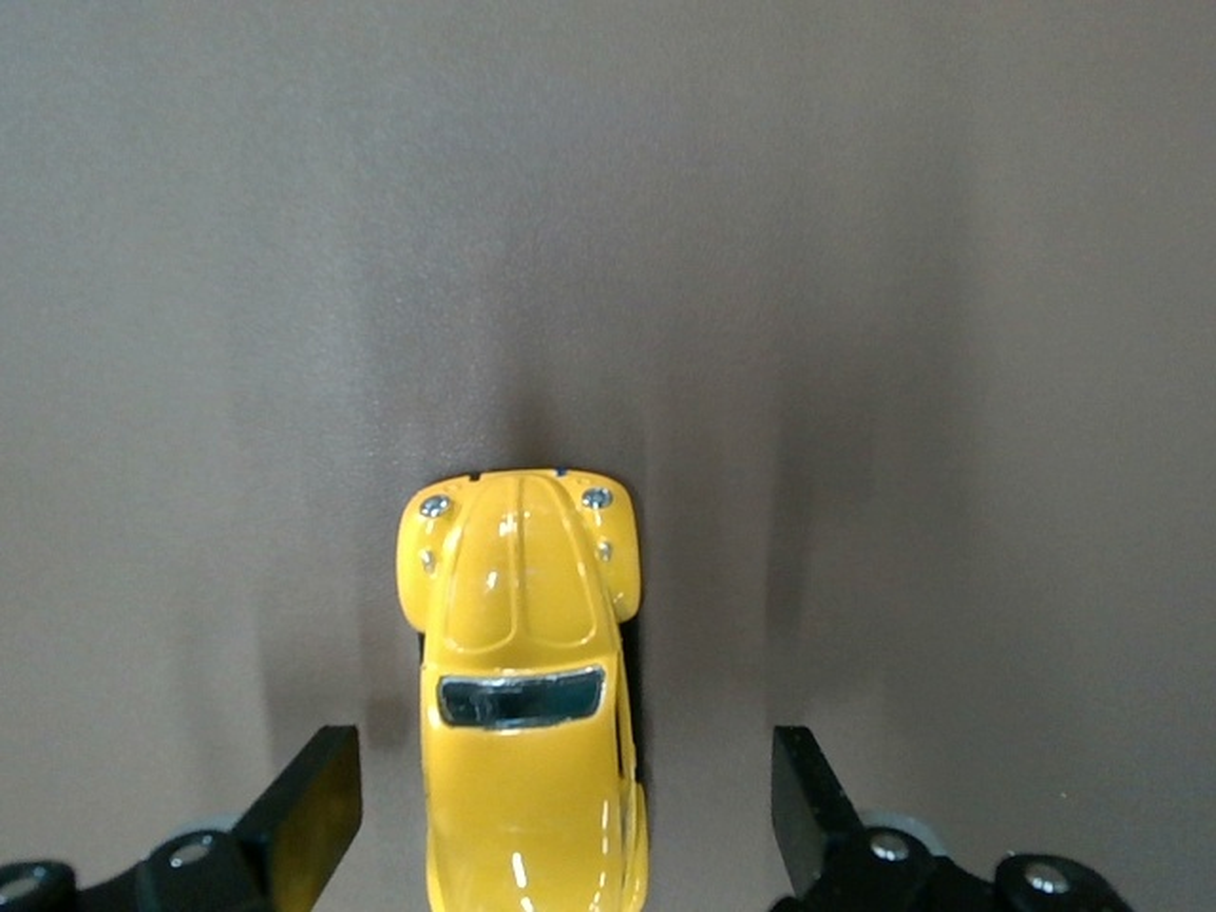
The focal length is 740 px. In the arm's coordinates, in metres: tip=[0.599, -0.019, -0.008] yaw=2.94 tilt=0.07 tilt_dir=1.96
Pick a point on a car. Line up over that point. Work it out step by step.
Car: at (523, 684)
Spot straight below the gripper: (567, 742)
Gap right in the image ≈ -0.007 m
Gap up in the image ≈ 0.027 m
Image right, in the arm's axes = (cos(yaw), sin(yaw)) = (cos(2.94), sin(2.94)) = (-0.980, 0.200)
Image up, in the arm's axes = (-sin(yaw), cos(yaw)) = (-0.200, -0.980)
Move = gap right * image right + gap up * image up = -0.007 * (-0.980, 0.200) + 0.027 * (-0.200, -0.980) = (0.001, -0.028) m
Goal = tip + move = (0.599, -0.019) + (0.001, -0.028) = (0.600, -0.047) m
Distance to move = sqrt(0.001^2 + (-0.028)^2) = 0.028 m
Lined up already (within 0.02 m)? 0.028 >= 0.02, so no
